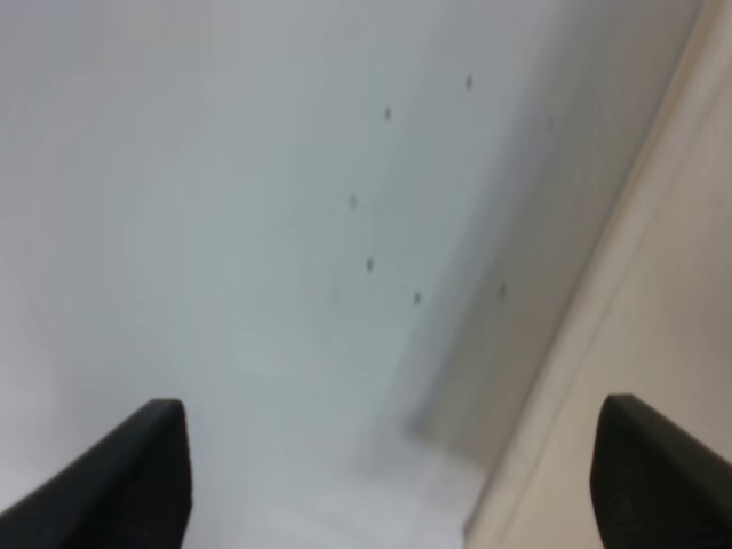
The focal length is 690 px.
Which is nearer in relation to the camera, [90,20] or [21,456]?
[90,20]

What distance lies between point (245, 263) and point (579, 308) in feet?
0.45

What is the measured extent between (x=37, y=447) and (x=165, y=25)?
195 mm

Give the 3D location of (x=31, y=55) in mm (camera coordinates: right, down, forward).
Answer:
(-128, -83, 271)

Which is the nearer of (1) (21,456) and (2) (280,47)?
(2) (280,47)

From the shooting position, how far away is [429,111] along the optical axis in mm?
269

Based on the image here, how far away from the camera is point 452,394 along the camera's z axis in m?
0.30

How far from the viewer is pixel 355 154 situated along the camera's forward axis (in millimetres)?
274

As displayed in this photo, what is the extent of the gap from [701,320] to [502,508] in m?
0.11

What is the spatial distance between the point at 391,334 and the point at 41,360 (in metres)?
0.15

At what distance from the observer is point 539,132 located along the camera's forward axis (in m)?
0.27

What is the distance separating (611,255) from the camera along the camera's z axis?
27.3 centimetres

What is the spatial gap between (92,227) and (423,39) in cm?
15.3

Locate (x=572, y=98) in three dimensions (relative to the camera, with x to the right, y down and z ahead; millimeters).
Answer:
(78, -65, 264)

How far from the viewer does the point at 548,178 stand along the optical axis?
0.27m

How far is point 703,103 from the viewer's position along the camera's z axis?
0.842 ft

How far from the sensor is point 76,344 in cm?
30.2

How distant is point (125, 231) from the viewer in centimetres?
28.7

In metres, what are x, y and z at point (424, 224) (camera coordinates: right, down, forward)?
(0.024, -0.019, 0.280)

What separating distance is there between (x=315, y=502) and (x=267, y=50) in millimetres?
196
